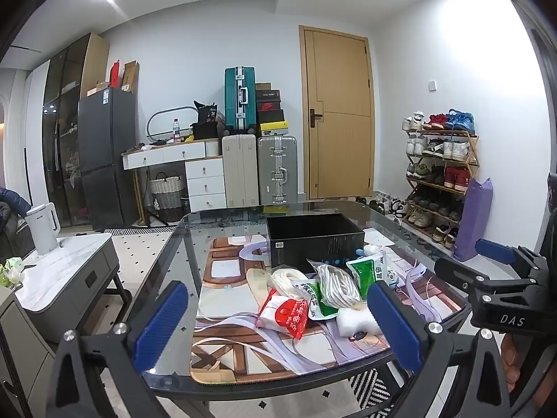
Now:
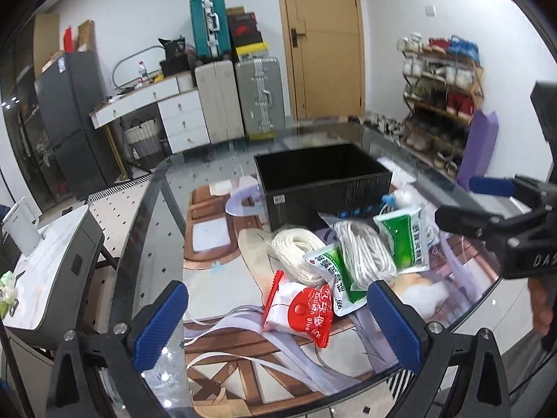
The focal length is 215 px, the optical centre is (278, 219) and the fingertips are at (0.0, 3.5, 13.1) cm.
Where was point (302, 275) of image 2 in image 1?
[289, 295]
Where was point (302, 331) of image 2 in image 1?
[283, 326]
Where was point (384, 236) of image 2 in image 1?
[353, 275]
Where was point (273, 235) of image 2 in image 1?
[272, 271]
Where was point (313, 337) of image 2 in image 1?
[291, 331]
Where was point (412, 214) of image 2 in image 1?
[375, 259]
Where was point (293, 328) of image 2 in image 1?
[278, 322]
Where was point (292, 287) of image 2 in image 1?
[281, 298]
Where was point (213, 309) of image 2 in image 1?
[220, 312]
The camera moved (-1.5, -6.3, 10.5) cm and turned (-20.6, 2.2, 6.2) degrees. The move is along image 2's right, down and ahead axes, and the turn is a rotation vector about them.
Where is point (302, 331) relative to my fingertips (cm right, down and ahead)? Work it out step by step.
In image 1: (283, 326)
Lens distortion: large, but it mostly cancels out here
With the camera's turn undone = (283, 326) rotated by (20.6, -2.2, -6.2) degrees = (281, 241)
Shift in y = 241 - 331 = -90 px
Pixels from centre = 241 - 219 = 22 px
Depth = (focal length × move down - pixels from centre × move ahead) / shift = (215 × (-6.3) - 22 × 10.5) / (-90) = (-1354.5 - 231) / (-90) = -1585.5 / (-90) = 17.6 cm
Right of the camera ≈ 2.2 cm
Down from the camera ≈ 10.2 cm
From the fingertips = (right, down, depth) - fingertips = (2.2, 10.2, 17.6) - (0.0, 3.5, 13.1) = (2.2, 6.7, 4.5) cm
Is that point where the fingertips would close? no
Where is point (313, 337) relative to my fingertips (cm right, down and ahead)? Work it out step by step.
In image 1: (291, 331)
Lens distortion: large, but it mostly cancels out here
With the camera's turn undone = (291, 331) rotated by (20.6, -2.2, -6.2) degrees = (289, 244)
Shift in y = 244 - 337 = -93 px
Pixels from centre = 244 - 219 = 25 px
Depth = (focal length × move down - pixels from centre × move ahead) / shift = (215 × (-6.3) - 25 × 10.5) / (-93) = (-1354.5 - 262.5) / (-93) = -1617 / (-93) = 17.4 cm
Right of the camera ≈ 3.2 cm
Down from the camera ≈ 10.9 cm
From the fingertips = (right, down, depth) - fingertips = (3.2, 10.9, 17.4) - (0.0, 3.5, 13.1) = (3.2, 7.4, 4.3) cm
Is that point where the fingertips would close? no
